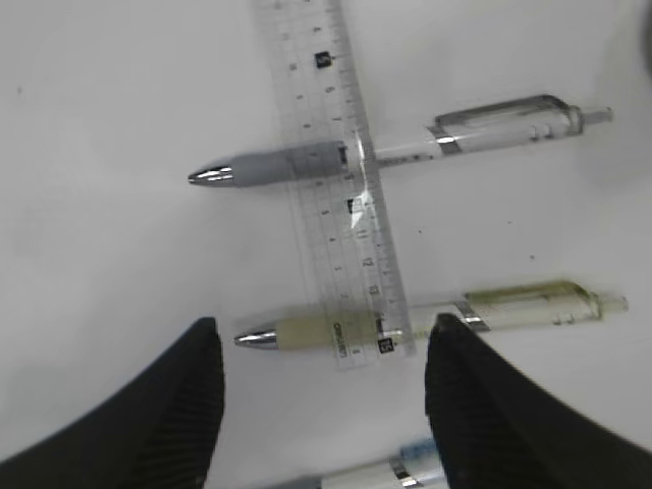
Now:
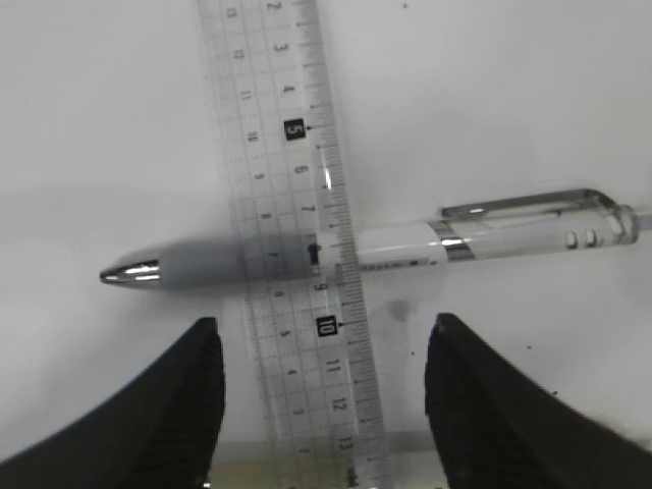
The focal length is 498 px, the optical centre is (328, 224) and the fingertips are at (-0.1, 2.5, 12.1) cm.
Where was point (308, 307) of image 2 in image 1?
[341, 192]
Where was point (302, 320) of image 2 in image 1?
[336, 202]
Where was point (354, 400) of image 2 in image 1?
[377, 259]
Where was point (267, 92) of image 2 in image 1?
[300, 33]
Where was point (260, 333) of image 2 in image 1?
[306, 213]
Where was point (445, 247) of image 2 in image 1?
[440, 144]
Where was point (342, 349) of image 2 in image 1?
[368, 222]
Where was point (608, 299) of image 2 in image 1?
[566, 182]
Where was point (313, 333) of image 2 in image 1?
[345, 211]
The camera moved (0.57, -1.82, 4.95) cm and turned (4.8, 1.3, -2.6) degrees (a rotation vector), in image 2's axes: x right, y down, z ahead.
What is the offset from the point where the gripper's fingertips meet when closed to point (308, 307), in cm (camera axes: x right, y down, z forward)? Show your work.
Match in image 1: (341, 192)
Lens distortion: small
Corrected for the turn = (341, 192) rotated by (-4.8, -1.3, 2.6) degrees = (330, 234)
Shift in y = 234 − 307 = -73 px
Pixels from centre = 234 − 224 = 10 px
Depth = (focal length × move down − pixels from centre × move ahead) ÷ shift = (498 × (-1.82) − 10 × 4.95) ÷ (-73) = (-906.36 − 49.5) ÷ (-73) = -955.86 ÷ (-73) = 13.1 cm
Right of the camera = (x − centre x) × depth ÷ focal length = (308 − 328) × 13.1 ÷ 498 = -0.5 cm
Down from the camera = (y − centre y) × depth ÷ focal length = (307 − 224) × 13.1 ÷ 498 = 2.2 cm
Offset = (right, down, depth) − fingertips = (-0.5, 2.2, 13.1) − (-0.1, 2.5, 12.1) = (-0.4, -0.3, 1.0) cm
Between the fingers? maybe
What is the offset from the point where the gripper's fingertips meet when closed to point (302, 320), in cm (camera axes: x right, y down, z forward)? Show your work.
Match in image 1: (336, 202)
Lens distortion: small
Corrected for the turn = (336, 202) rotated by (-4.8, -1.3, 2.6) degrees = (325, 244)
Shift in y = 244 − 320 = -76 px
Pixels from centre = 244 − 224 = 20 px
Depth = (focal length × move down − pixels from centre × move ahead) ÷ shift = (498 × (-1.82) − 20 × 4.95) ÷ (-76) = (-906.36 − 99) ÷ (-76) = -1005.36 ÷ (-76) = 13.2 cm
Right of the camera = (x − centre x) × depth ÷ focal length = (302 − 328) × 13.2 ÷ 498 = -0.7 cm
Down from the camera = (y − centre y) × depth ÷ focal length = (320 − 224) × 13.2 ÷ 498 = 2.5 cm
Offset = (right, down, depth) − fingertips = (-0.7, 2.5, 13.2) − (-0.1, 2.5, 12.1) = (-0.6, 0.0, 1.1) cm
Between the fingers? maybe
